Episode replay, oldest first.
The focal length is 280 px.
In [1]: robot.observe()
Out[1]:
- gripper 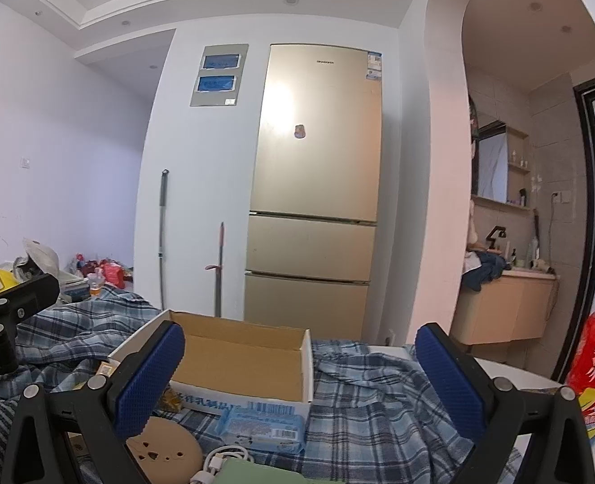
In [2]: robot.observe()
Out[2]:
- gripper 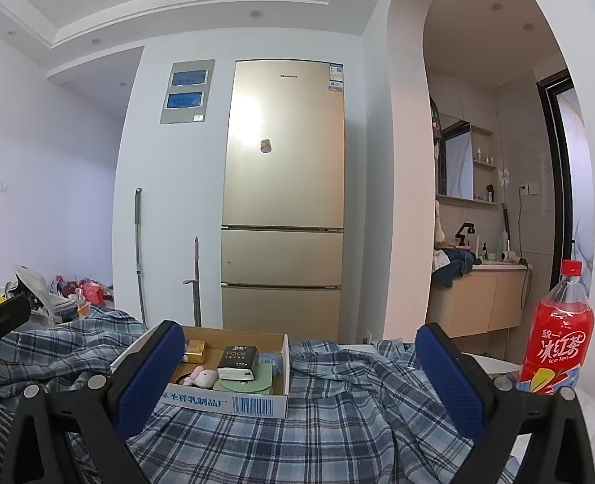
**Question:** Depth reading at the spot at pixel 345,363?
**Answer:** Approx. 0.395 metres.

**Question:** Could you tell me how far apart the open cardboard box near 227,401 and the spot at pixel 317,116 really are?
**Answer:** Approx. 1.137 metres.

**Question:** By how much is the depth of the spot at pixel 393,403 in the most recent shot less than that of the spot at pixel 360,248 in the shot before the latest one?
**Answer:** 0.808 metres.

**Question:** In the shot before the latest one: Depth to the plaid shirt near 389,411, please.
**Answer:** Approx. 0.278 metres.

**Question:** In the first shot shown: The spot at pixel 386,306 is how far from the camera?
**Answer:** Approx. 1.552 metres.

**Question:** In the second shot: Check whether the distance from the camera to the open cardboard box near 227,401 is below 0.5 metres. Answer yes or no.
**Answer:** Yes.

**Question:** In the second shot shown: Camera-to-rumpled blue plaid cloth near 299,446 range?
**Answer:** Approx. 0.234 metres.

